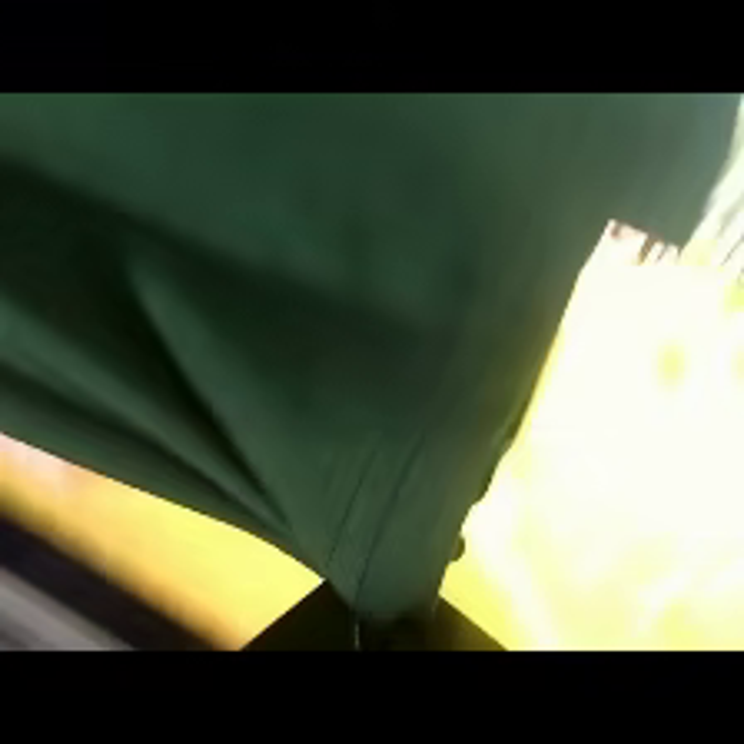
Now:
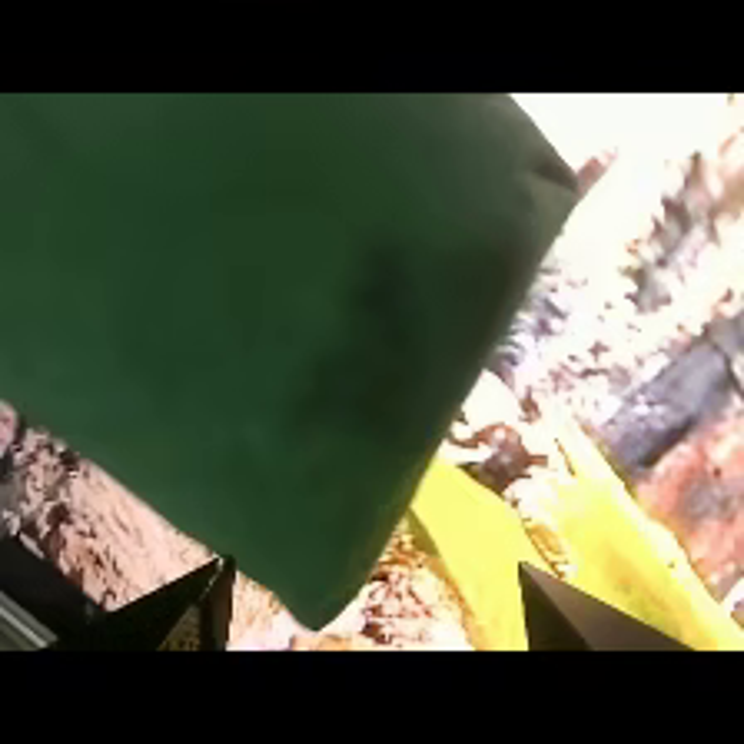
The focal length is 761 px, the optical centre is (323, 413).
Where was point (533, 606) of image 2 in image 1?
on the gripper
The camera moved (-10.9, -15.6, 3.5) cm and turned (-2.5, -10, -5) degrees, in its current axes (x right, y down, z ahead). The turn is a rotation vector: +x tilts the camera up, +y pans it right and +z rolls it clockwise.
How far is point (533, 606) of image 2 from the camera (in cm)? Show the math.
In image 1: it moves with the camera, so can't triangulate
Estimated depth ≈ 15.2 cm
